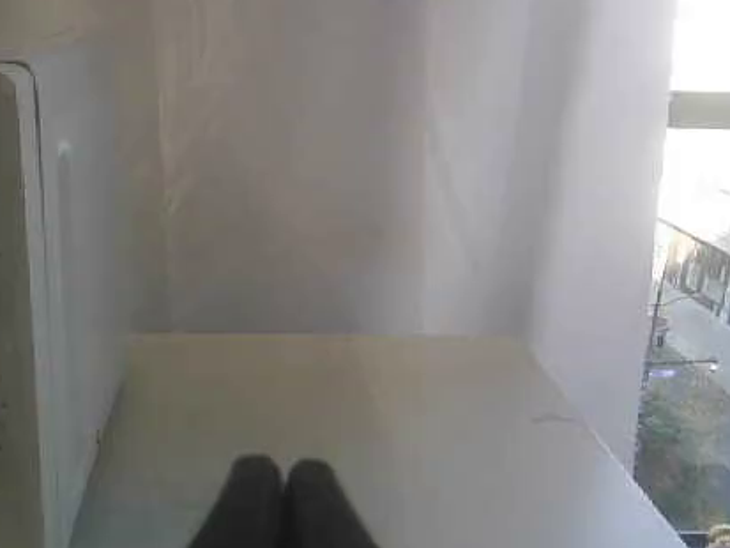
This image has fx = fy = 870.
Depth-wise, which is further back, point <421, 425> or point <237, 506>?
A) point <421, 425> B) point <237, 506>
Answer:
A
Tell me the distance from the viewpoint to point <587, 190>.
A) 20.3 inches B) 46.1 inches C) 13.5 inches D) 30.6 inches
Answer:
D
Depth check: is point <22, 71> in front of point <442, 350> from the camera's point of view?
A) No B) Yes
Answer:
B
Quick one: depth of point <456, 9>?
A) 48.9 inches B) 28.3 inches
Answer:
B
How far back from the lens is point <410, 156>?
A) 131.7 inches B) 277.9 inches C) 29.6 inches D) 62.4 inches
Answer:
C
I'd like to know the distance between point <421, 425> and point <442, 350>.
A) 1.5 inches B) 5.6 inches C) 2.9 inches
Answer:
B
